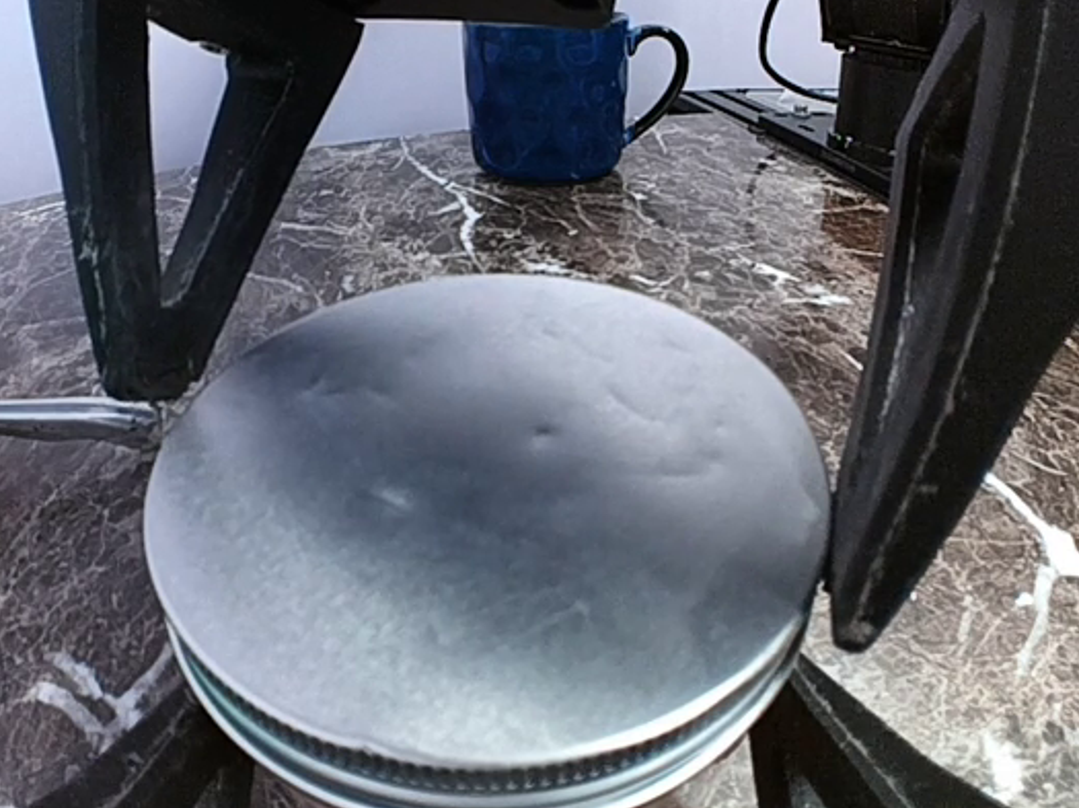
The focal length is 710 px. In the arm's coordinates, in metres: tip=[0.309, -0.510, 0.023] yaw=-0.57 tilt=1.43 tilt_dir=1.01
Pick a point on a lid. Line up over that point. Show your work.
Lid: pixel (488, 531)
Going straight down, the gripper lands at: (504, 701)
Offset right in the picture ~ -0.001 m
Offset up in the picture ~ -0.003 m
Picture right, in the arm's axes = (cos(yaw), sin(yaw)) = (cos(-0.57), sin(-0.57)) = (0.842, -0.540)
Picture up, in the arm's axes = (-sin(yaw), cos(yaw)) = (0.540, 0.842)
Move = offset right * picture right + offset up * picture up = -0.001 * (0.842, -0.540) + (-0.003) * (0.540, 0.842) = (-0.002, -0.002) m
New position = tip + move = (0.309, -0.510) + (-0.002, -0.002) = (0.307, -0.512) m
Length of the move = sqrt((-0.002)**2 + (-0.002)**2) = 0.003 m
Lined up before moving (within 0.02 m)? 0.003 < 0.02, so yes
